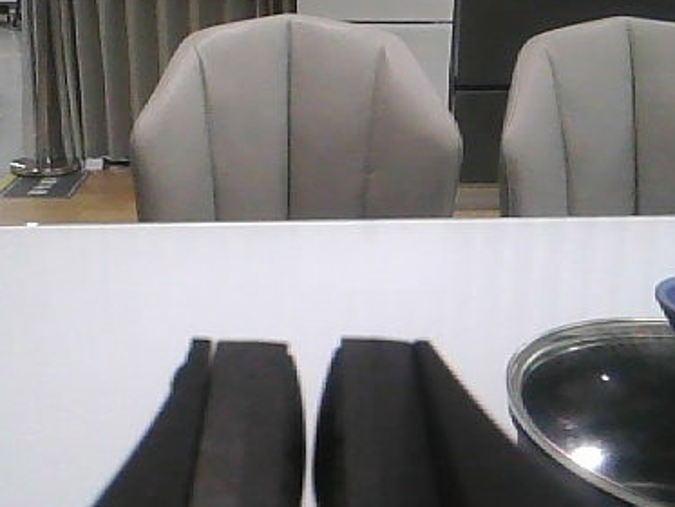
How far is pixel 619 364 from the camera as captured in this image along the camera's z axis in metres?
0.413

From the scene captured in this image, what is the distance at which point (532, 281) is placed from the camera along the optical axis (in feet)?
2.480

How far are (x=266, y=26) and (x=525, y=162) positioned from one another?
0.451 meters

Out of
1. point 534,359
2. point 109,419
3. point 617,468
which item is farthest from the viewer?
point 109,419

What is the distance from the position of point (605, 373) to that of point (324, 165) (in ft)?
3.242

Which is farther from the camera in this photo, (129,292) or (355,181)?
(355,181)

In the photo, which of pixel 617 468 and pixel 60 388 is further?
pixel 60 388

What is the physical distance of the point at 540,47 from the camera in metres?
1.357

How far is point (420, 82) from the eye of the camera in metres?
1.325

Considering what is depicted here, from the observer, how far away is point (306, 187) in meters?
1.382

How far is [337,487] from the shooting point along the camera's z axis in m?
0.091

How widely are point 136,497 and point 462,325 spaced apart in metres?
0.601

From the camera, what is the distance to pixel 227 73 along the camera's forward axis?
133.1 cm

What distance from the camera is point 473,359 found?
0.621 meters

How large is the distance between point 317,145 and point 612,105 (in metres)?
0.456

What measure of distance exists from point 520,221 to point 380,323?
29.3 centimetres

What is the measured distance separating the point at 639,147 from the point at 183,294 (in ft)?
3.000

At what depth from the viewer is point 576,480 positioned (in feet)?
1.112

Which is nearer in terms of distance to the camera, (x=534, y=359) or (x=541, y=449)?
(x=541, y=449)

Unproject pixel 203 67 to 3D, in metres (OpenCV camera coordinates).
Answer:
(-0.202, -0.280, 1.317)

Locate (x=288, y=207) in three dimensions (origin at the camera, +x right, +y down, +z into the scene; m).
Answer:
(-0.077, -0.073, 1.393)

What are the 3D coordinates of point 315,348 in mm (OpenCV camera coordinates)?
(-15, 67, 631)

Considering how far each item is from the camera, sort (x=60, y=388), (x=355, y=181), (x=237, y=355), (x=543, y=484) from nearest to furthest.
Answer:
1. (x=543, y=484)
2. (x=237, y=355)
3. (x=60, y=388)
4. (x=355, y=181)
